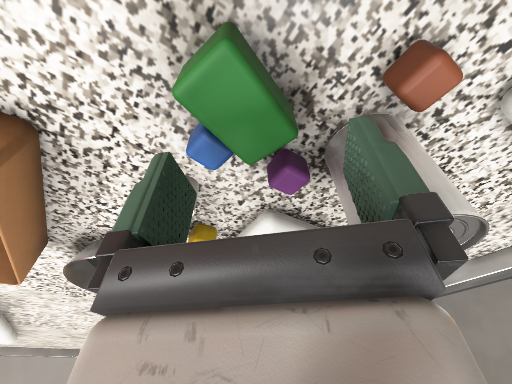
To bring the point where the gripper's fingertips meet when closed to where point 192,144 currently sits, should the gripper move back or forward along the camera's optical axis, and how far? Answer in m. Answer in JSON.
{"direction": "forward", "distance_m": 0.032}

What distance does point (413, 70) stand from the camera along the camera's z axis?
13.1 cm

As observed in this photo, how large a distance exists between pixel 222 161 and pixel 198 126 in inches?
1.25

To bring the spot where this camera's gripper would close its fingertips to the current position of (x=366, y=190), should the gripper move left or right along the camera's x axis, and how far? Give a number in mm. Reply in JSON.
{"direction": "right", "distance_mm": 46}

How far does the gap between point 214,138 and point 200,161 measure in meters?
0.023

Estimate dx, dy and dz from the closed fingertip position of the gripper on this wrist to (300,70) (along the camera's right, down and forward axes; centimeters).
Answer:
(2.8, -6.5, 2.2)

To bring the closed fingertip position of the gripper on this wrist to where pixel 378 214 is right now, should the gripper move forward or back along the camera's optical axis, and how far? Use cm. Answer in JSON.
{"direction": "back", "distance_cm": 4.3}

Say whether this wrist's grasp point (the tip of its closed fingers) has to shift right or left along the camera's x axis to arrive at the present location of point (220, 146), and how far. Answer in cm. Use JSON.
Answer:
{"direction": "left", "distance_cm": 2.8}

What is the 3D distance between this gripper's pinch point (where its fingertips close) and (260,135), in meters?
0.023

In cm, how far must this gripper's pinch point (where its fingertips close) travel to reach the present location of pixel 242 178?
10.0

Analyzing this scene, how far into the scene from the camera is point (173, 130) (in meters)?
0.184

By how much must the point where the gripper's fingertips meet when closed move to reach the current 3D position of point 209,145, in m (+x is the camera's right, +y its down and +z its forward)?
(-0.036, -0.016, 0.030)

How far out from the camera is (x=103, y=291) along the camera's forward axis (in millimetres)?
68

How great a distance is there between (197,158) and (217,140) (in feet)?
0.073

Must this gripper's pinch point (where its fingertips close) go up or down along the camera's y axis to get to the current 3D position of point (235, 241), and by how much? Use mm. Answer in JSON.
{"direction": "down", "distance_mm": 33}

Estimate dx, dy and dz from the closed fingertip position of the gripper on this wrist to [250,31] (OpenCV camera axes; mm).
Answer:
(-6, -79, 5)

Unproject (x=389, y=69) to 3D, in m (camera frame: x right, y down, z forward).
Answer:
(0.088, -0.081, 0.148)

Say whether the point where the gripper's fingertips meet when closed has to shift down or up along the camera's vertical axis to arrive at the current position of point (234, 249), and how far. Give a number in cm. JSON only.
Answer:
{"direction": "down", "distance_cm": 3.5}

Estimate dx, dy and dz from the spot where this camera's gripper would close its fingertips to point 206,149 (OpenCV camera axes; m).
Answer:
(-0.039, -0.013, 0.033)

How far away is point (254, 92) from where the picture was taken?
0.122m
